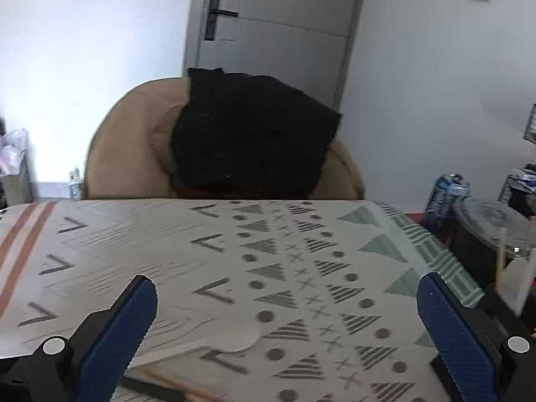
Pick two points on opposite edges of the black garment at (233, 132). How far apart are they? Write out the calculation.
Physical size ≈ 26.9 cm
Edges: (177, 120), (325, 153)
Apparent size = sqrt((325 - 177)^2 + (153 - 120)^2) = 152 px
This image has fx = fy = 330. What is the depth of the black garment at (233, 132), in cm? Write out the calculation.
Depth = focal length * physical size / apparent size = 330 * 26.9 / 152 = 58.4 cm
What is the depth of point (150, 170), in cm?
51.0
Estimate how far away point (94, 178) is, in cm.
48.9
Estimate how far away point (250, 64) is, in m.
1.58
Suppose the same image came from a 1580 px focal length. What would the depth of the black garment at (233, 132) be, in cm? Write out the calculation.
Depth = focal length * physical size / apparent size = 1580 * 26.9 / 152 = 279.6 cm
